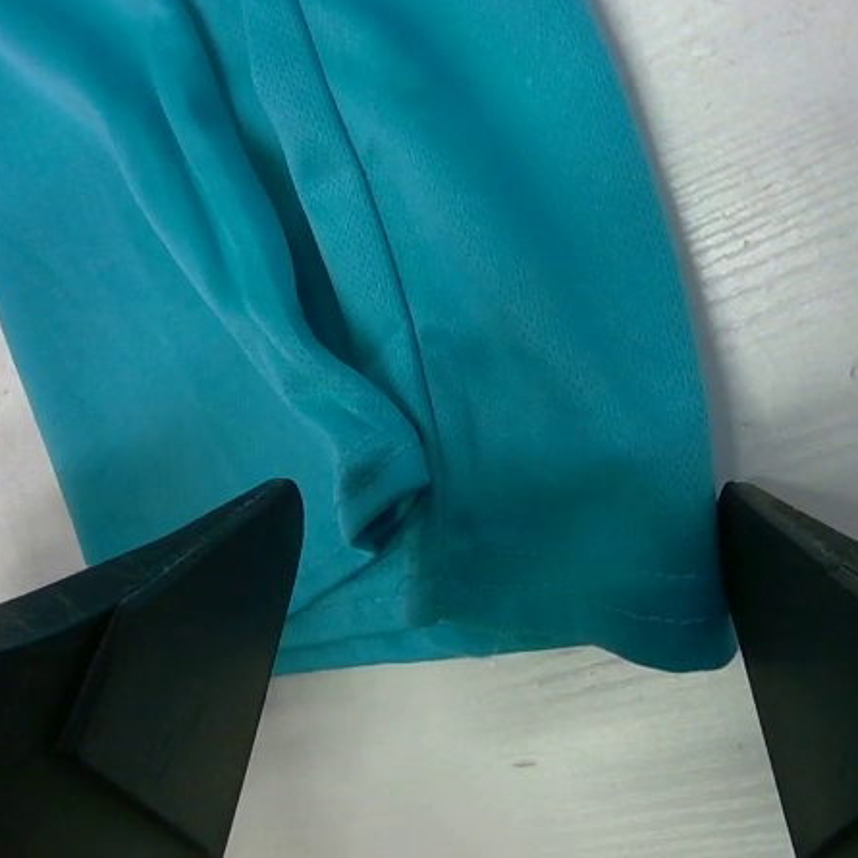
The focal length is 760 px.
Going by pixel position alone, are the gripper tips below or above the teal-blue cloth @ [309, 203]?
Below
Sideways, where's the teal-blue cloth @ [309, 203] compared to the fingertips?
Left: 4.2 cm
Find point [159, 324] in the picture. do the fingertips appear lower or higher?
Lower
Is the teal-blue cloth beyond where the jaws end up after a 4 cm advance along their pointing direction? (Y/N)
Y
